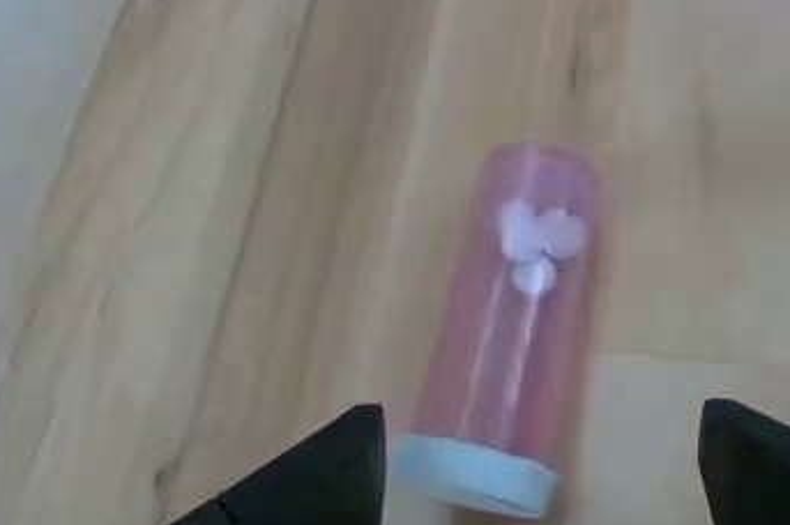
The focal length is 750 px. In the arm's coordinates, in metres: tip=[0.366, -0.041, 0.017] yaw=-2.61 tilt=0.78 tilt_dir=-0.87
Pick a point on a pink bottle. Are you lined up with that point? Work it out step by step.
Pink bottle: pixel (494, 415)
Going straight down, the gripper lands at: (553, 470)
Error right in the picture: about -0.011 m
Error up in the picture: about 0.010 m
Picture right, in the arm's axes = (cos(yaw), sin(yaw)) = (cos(-2.61), sin(-2.61)) = (-0.862, -0.507)
Picture up, in the arm's axes = (-sin(yaw), cos(yaw)) = (0.507, -0.862)
Move = error right * picture right + error up * picture up = -0.011 * (-0.862, -0.507) + 0.010 * (0.507, -0.862) = (0.015, -0.003) m
Goal = tip + move = (0.366, -0.041) + (0.015, -0.003) = (0.381, -0.044) m
Length of the move = sqrt(0.015^2 + (-0.003)^2) = 0.015 m
Lined up (within 0.02 m)? 0.015 < 0.02, so yes
